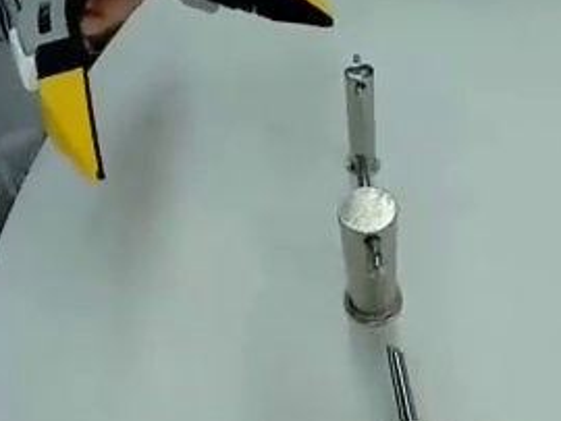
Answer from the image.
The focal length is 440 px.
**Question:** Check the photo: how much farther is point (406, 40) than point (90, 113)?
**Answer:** About 174 mm.

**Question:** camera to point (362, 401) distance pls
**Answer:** About 161 mm.

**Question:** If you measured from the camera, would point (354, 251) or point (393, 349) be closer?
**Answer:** Point (354, 251).

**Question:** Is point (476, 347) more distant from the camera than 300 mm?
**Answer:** No.

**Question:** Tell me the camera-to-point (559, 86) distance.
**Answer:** About 269 mm.

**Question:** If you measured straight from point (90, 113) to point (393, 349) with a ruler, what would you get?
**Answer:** About 156 mm.

